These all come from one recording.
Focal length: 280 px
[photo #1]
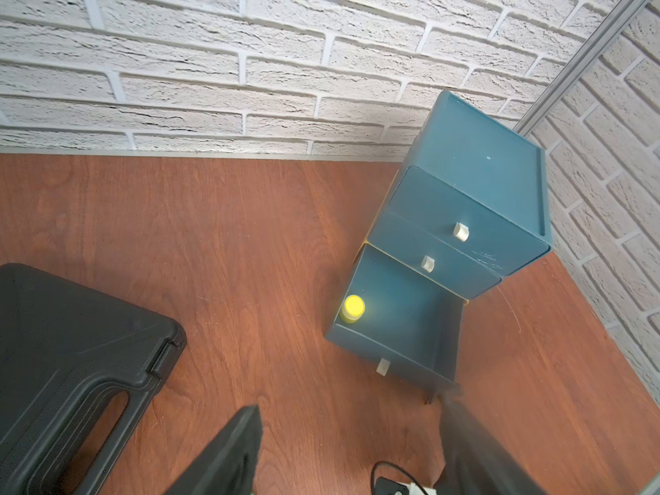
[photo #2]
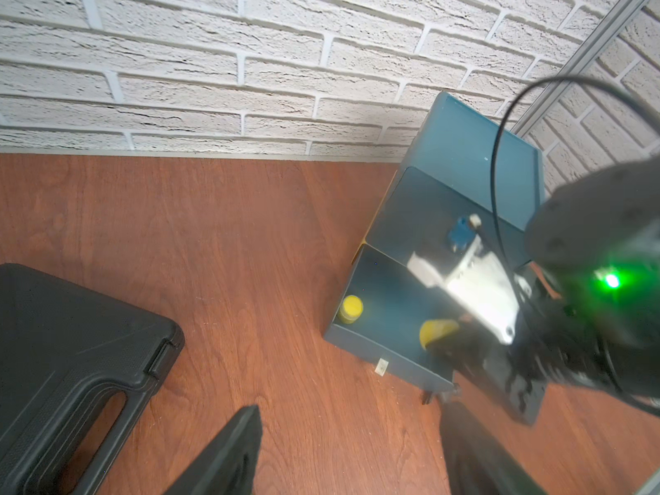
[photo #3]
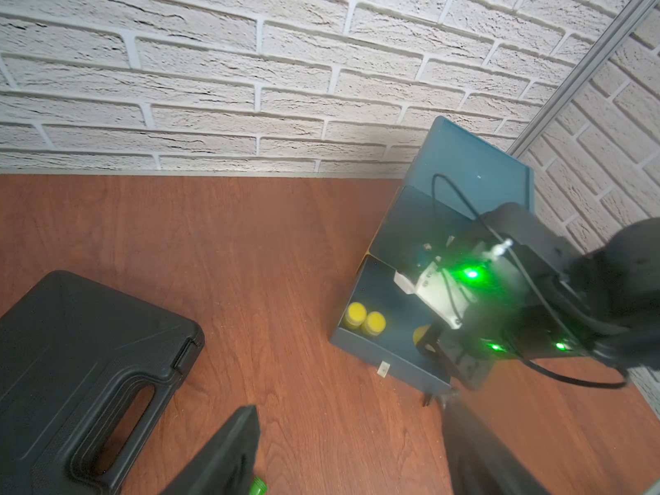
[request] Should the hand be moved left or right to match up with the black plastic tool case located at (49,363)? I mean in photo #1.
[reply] left
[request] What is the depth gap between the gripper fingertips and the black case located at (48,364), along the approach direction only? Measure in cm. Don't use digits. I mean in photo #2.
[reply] thirteen centimetres
